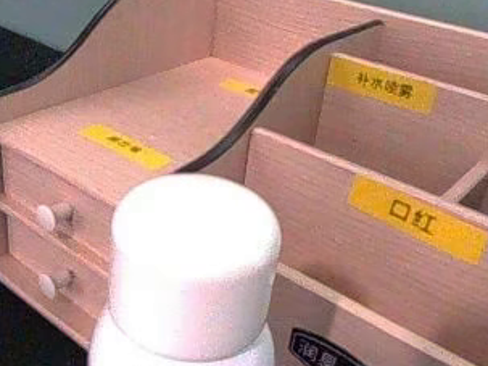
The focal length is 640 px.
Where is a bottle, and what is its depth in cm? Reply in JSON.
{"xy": [181, 347], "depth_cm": 12.8}
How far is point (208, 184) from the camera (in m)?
0.141
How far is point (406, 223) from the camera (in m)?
0.230
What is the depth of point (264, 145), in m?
0.263
